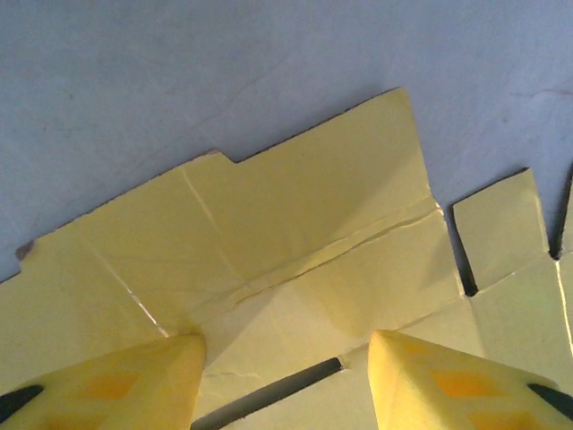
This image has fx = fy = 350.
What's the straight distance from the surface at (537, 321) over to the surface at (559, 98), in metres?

Around 0.072 m

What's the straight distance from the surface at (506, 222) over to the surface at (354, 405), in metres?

Around 0.072 m

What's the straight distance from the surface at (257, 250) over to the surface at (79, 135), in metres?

Around 0.043 m

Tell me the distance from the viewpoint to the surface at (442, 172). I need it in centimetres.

Around 8.6 cm

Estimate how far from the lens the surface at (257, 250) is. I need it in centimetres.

Around 8.2 cm

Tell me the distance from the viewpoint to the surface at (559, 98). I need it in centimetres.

Around 8.5 cm

